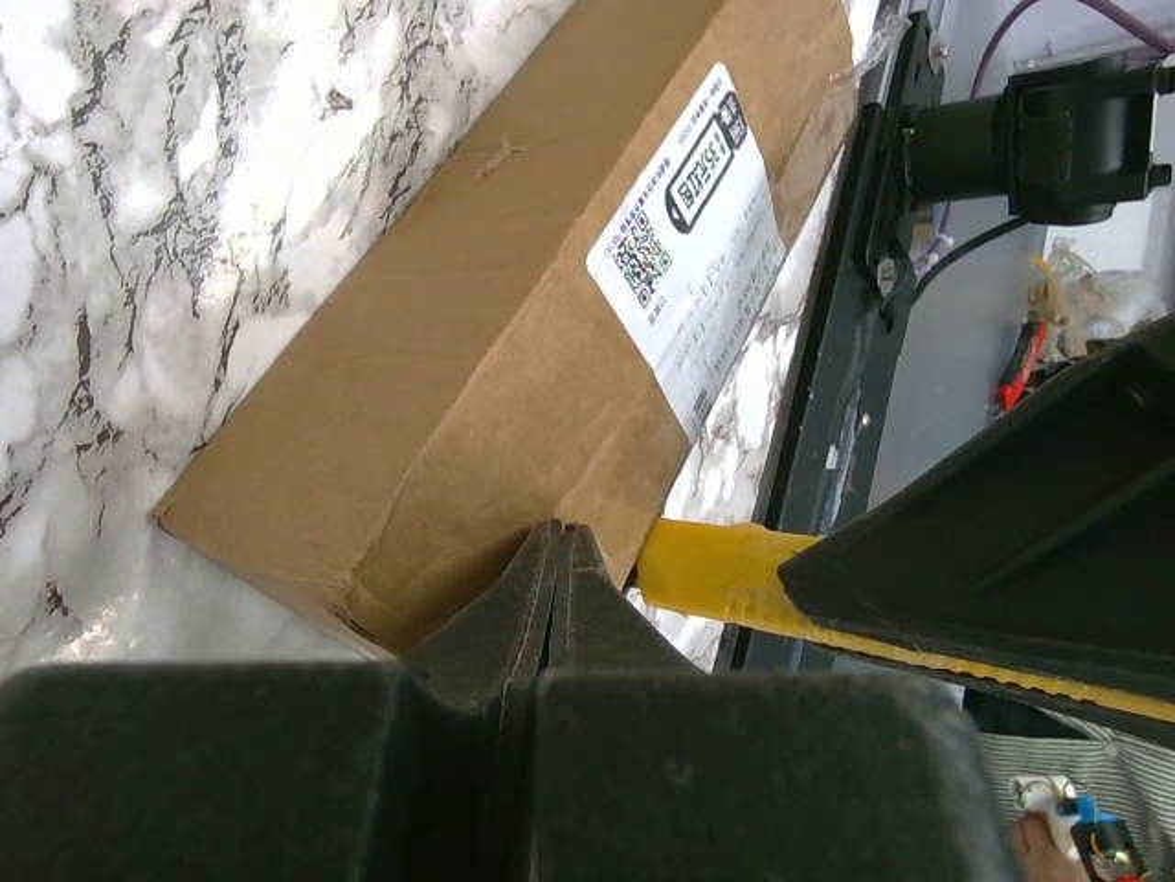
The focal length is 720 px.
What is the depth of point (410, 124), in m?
0.198
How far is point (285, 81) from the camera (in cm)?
17.0
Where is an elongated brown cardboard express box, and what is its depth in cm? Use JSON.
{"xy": [520, 359], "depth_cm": 13.9}
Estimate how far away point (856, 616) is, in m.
0.140
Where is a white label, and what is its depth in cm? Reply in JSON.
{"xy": [687, 258], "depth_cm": 17.5}
